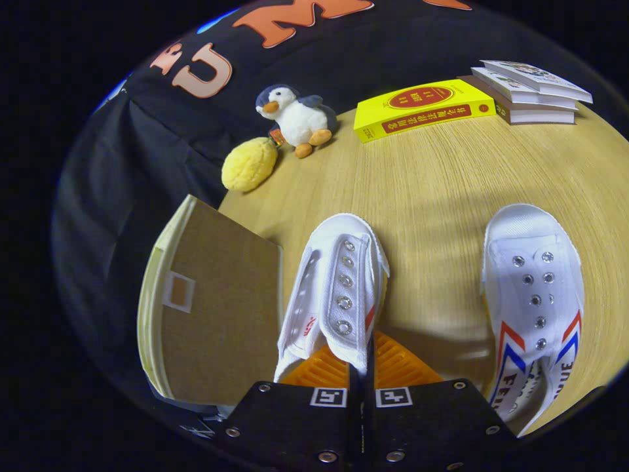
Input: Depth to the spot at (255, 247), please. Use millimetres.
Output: 283
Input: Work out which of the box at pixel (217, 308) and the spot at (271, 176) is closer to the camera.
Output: box at pixel (217, 308)
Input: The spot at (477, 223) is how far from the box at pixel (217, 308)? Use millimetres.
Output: 283
